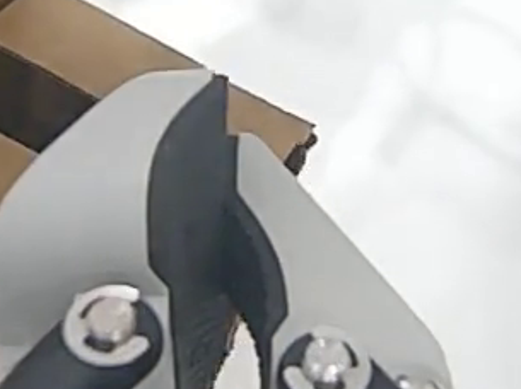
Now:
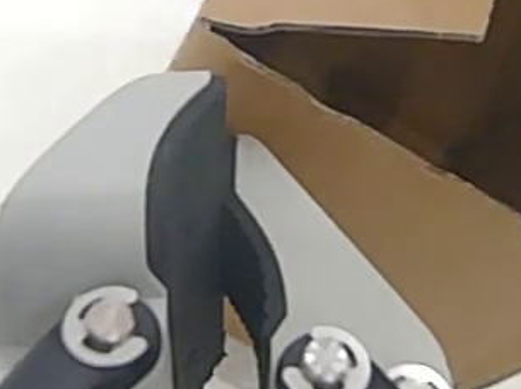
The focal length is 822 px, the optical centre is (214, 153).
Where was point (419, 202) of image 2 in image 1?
out of view
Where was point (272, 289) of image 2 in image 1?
on the gripper
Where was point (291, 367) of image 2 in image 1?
on the gripper
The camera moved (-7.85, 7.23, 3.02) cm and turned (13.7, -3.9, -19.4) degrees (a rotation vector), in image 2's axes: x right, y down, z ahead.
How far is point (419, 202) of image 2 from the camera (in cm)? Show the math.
Same point in image 1: out of view, so can't triangulate
Estimated depth ~ 12.7 cm
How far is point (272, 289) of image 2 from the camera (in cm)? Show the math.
Same point in image 1: it moves with the camera, so can't triangulate
Estimated depth ~ 9.5 cm
